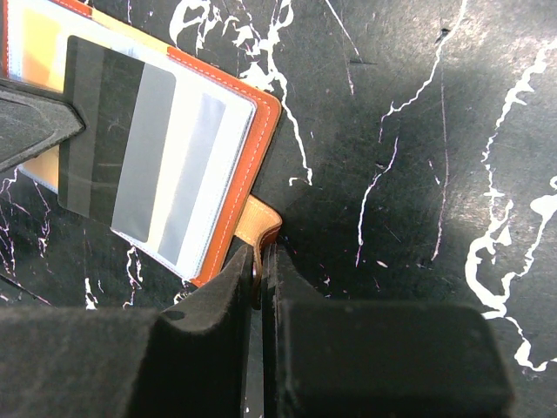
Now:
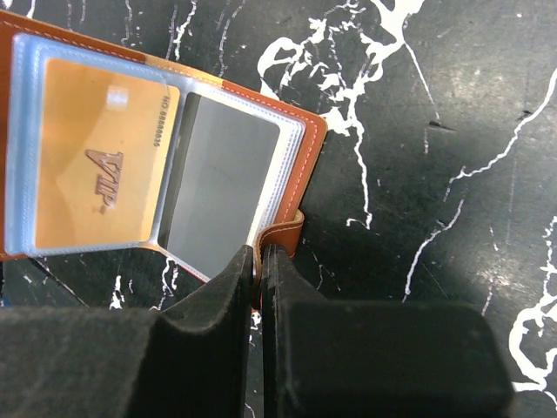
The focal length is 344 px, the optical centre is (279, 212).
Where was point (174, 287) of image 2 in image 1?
[141, 280]
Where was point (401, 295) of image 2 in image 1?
[356, 247]
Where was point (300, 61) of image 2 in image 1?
[210, 18]
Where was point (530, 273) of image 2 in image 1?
[475, 202]
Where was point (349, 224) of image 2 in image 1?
[291, 183]
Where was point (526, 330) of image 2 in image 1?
[480, 260]
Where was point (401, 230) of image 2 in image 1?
[343, 180]
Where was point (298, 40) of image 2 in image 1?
out of view
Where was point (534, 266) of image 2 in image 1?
[478, 194]
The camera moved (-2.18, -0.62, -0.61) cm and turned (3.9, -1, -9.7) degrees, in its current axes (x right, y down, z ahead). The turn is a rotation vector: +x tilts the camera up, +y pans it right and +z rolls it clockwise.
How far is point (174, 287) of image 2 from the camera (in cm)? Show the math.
In image 1: (141, 280)
Lens distortion: small
With the camera's turn undone = (141, 280) rotated by (-3.9, 1, 9.7) degrees = (135, 280)
Disparity in x = 135 - 174 = -39 px
Pixels from centre = 135 - 279 = -144 px
Depth = (focal length * move right - pixels from centre * move ahead) / disparity = (344 * (-2.18) - (-144) * (-0.61)) / (-39) = (-749.92 - 87.84) / (-39) = -837.76 / (-39) = 21.5 cm
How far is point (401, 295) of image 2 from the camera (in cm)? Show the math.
In image 1: (356, 247)
Lens distortion: small
With the camera's turn undone = (356, 247) rotated by (-3.9, 1, 9.7) degrees = (354, 284)
Disparity in x = 354 - 401 = -47 px
Pixels from centre = 354 - 279 = 75 px
Depth = (focal length * move right - pixels from centre * move ahead) / disparity = (344 * (-2.18) - 75 * (-0.61)) / (-47) = (-749.92 - (-45.75)) / (-47) = -704.17 / (-47) = 15.0 cm
